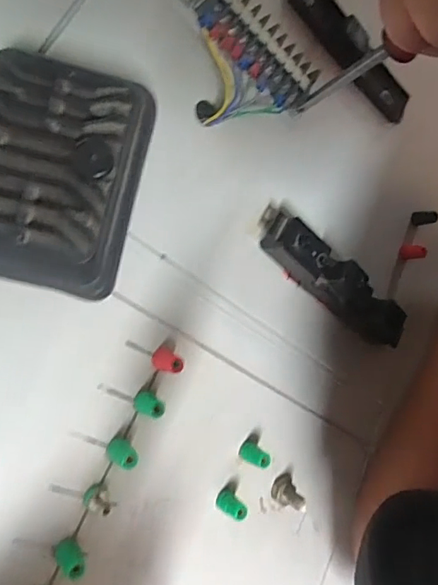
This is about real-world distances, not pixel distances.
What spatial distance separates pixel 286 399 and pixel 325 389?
0.138 ft

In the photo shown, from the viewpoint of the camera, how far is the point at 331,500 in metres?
0.377

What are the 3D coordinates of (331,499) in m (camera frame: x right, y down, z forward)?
(0.088, 0.160, 0.377)

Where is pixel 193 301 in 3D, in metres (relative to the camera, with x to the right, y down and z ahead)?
(-0.016, 0.005, 0.307)

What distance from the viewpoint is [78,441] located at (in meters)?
0.270

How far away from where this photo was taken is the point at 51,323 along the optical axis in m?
0.259

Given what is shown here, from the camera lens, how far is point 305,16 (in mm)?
336

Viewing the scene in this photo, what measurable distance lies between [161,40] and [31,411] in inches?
8.90

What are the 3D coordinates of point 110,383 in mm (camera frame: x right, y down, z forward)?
(-61, 52, 278)

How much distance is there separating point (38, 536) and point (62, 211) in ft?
0.576

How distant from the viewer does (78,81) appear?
21.0cm

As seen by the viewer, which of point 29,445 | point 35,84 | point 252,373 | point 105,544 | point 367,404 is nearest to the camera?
point 35,84

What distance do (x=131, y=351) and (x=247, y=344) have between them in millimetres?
87

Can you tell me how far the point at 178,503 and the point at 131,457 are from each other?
0.203 ft

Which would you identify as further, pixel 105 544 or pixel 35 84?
pixel 105 544

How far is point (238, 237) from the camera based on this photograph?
0.333 m

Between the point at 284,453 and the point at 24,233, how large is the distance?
0.800ft

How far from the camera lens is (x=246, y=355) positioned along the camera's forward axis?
33.3 centimetres

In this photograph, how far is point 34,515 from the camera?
26.0 cm

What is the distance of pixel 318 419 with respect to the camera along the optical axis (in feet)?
1.209

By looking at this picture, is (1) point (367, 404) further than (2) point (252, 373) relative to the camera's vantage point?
Yes

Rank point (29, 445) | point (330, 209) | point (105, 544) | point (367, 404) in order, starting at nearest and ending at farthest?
point (29, 445), point (105, 544), point (330, 209), point (367, 404)
